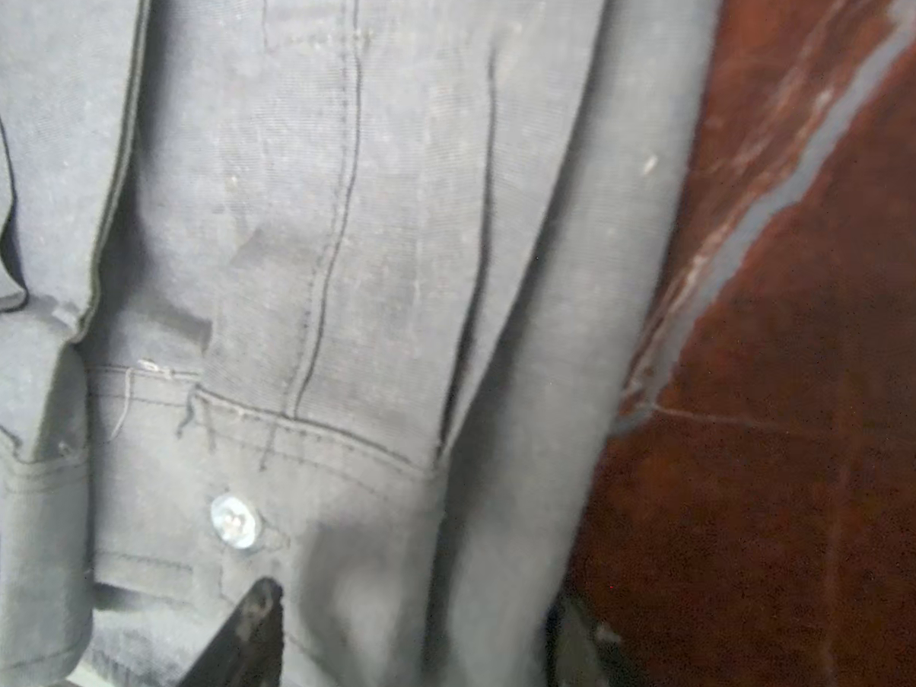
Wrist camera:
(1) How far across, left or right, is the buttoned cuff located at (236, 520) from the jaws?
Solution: The off-center distance of the buttoned cuff located at (236, 520) from the gripper centerline is 3.5 cm to the left.
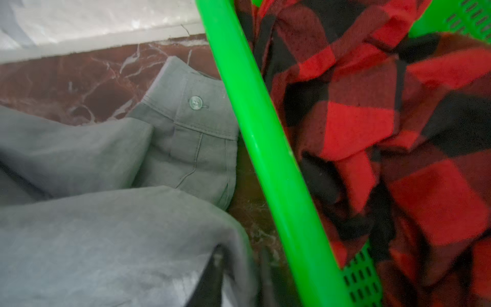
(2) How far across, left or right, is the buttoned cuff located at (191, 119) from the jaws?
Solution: The off-center distance of the buttoned cuff located at (191, 119) from the gripper centerline is 4.2 cm to the left.
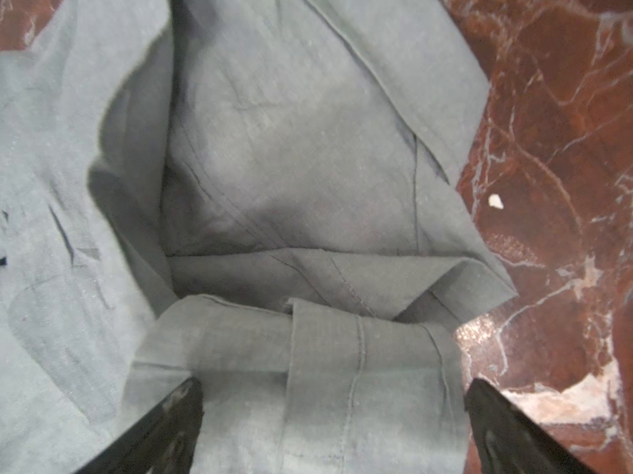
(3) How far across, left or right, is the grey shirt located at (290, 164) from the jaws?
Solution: The off-center distance of the grey shirt located at (290, 164) from the gripper centerline is 1.8 cm to the left.
